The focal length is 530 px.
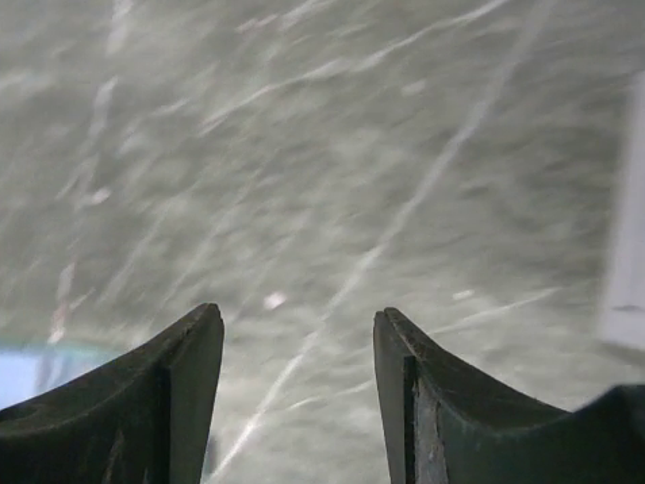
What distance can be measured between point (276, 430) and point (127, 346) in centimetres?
9.4

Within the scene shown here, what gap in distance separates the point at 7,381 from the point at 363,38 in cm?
26.7

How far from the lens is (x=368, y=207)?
276mm

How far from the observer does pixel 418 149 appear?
273 millimetres

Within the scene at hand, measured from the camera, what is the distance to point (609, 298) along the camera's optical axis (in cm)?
24.1

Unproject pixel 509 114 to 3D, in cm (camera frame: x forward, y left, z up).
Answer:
(26.9, -9.4, 6.4)

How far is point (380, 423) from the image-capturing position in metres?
0.278

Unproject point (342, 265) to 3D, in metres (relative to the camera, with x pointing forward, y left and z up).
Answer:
(0.278, -0.011, -0.012)

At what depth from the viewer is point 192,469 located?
0.371ft

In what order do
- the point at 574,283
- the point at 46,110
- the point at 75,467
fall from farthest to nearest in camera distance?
the point at 46,110, the point at 574,283, the point at 75,467

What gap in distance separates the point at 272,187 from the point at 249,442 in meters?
0.138

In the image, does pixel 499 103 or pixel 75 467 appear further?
pixel 499 103

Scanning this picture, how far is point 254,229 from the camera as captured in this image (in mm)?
282

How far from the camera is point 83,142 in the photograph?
0.953 feet

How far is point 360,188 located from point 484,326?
95 millimetres

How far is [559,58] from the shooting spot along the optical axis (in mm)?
266

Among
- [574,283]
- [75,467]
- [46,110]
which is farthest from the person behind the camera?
[46,110]

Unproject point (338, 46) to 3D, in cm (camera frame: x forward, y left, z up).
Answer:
(27.6, -0.8, 10.1)

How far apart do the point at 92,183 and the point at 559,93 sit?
24.9 cm

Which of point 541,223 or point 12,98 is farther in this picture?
point 12,98

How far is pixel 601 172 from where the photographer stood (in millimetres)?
265
